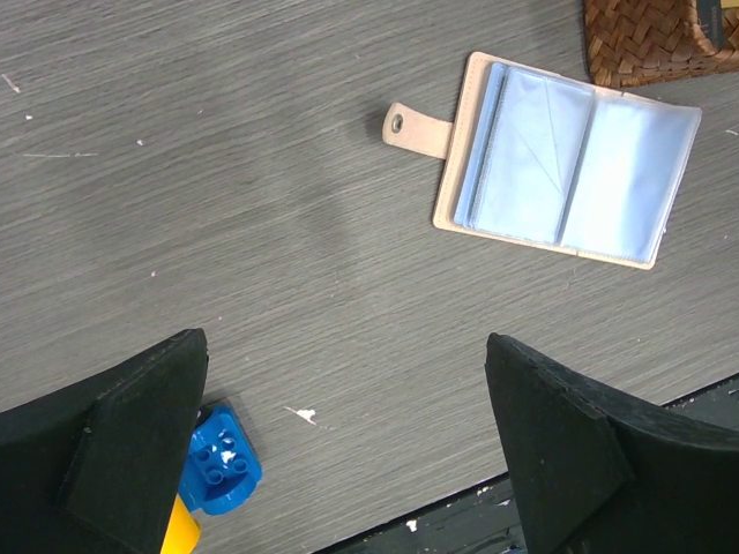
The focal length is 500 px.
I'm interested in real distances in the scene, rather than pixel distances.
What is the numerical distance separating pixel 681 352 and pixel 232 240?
32.5 cm

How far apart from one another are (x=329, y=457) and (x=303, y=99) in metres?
0.224

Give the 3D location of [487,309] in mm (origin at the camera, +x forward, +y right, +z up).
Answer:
(328, 77, -22)

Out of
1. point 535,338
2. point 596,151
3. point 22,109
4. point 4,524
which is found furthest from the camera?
point 535,338

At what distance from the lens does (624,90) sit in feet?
1.029

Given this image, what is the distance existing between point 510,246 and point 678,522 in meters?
0.269

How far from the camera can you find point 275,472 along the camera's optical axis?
0.322m

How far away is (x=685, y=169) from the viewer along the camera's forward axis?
33.5 centimetres

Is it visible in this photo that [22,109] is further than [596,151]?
No

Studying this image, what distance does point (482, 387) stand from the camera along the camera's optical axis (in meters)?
0.339

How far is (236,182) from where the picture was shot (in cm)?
28.1

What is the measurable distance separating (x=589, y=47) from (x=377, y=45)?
129 millimetres

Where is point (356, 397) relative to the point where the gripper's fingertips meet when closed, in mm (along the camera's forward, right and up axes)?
(173, -1, -59)

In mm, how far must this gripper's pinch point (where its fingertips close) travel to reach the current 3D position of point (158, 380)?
55

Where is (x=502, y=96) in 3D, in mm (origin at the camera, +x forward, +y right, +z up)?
(297, 79, 107)

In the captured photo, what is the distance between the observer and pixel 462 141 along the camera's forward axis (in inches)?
11.77

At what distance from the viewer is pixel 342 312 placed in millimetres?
309

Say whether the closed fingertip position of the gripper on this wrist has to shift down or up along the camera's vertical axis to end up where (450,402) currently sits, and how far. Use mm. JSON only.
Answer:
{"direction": "down", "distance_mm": 66}

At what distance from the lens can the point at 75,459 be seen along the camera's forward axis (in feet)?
0.255

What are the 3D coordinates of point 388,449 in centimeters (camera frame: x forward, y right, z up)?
(33.5, 1.3, -11.6)

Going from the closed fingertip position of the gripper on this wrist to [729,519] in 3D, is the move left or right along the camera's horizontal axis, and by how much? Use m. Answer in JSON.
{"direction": "right", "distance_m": 0.049}

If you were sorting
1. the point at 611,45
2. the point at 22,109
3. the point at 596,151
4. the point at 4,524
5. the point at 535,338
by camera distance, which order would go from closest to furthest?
1. the point at 4,524
2. the point at 22,109
3. the point at 611,45
4. the point at 596,151
5. the point at 535,338

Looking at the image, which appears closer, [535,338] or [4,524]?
[4,524]

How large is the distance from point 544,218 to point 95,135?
26.8 centimetres

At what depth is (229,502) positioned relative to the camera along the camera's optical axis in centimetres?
28.7

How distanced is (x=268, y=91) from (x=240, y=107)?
0.018 metres
